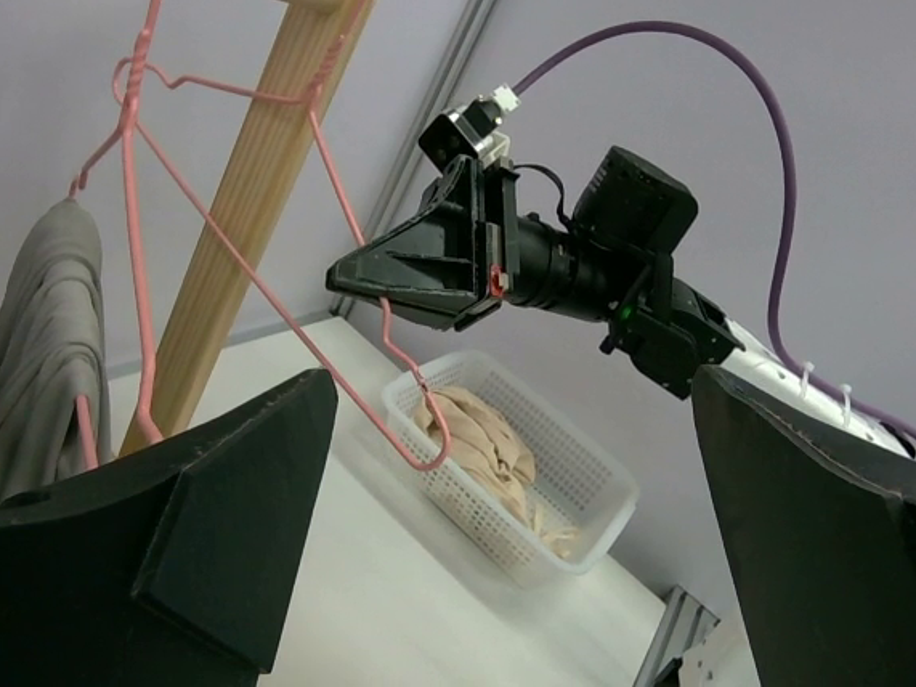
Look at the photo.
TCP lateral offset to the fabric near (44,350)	Left: 23.8 cm
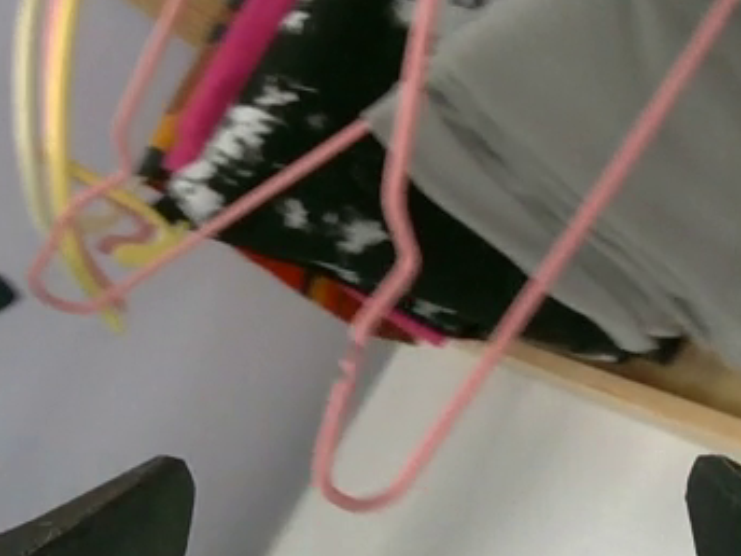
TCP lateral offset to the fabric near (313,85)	Left: 6.6 cm
